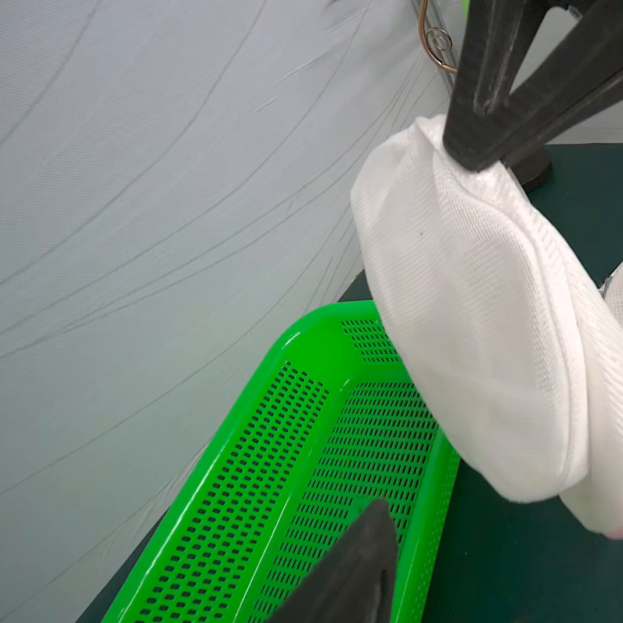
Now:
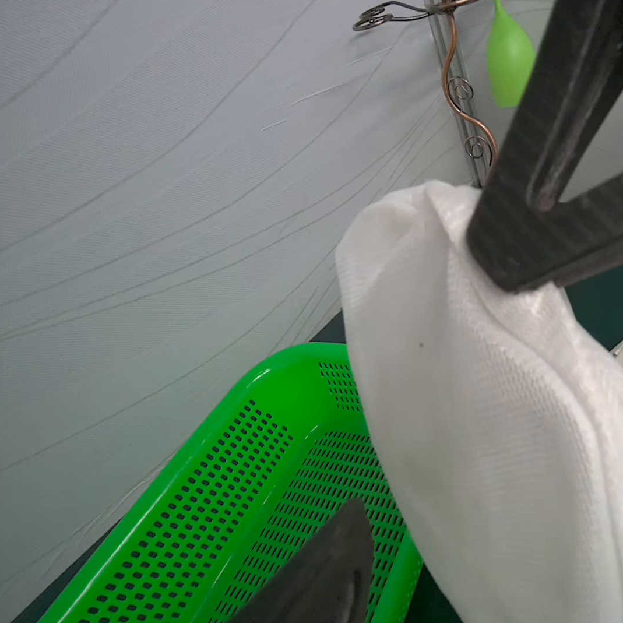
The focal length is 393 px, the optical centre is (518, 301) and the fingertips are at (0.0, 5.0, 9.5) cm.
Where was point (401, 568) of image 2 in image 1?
[433, 473]
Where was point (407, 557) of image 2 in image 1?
[438, 454]
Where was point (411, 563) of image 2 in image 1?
[442, 461]
